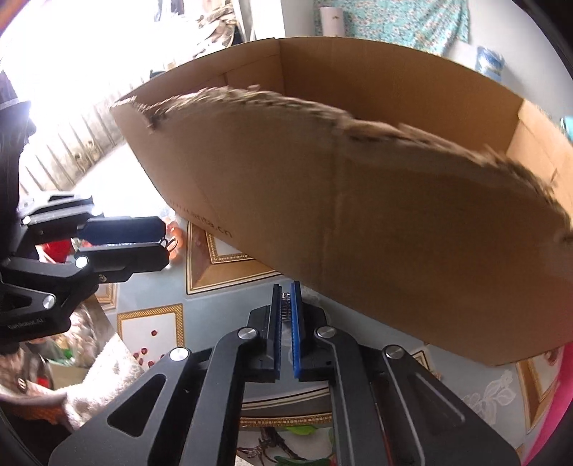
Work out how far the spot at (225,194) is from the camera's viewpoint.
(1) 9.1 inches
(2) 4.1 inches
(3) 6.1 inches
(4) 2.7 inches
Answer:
(2) 4.1 inches
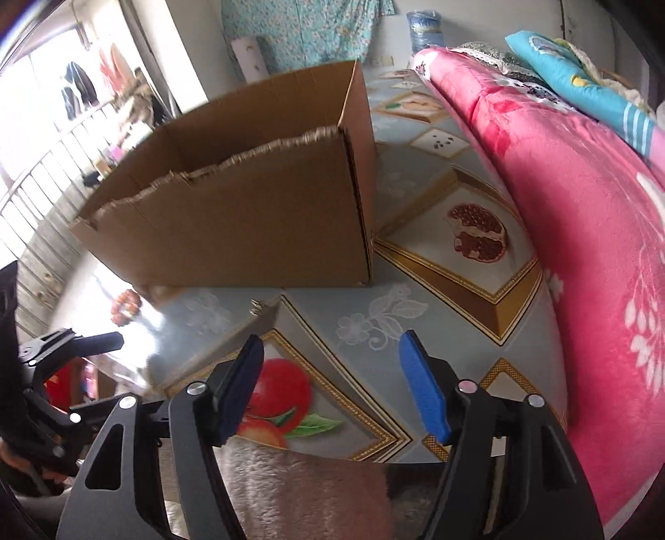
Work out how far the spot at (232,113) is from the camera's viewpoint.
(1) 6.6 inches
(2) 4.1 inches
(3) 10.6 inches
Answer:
(3) 10.6 inches
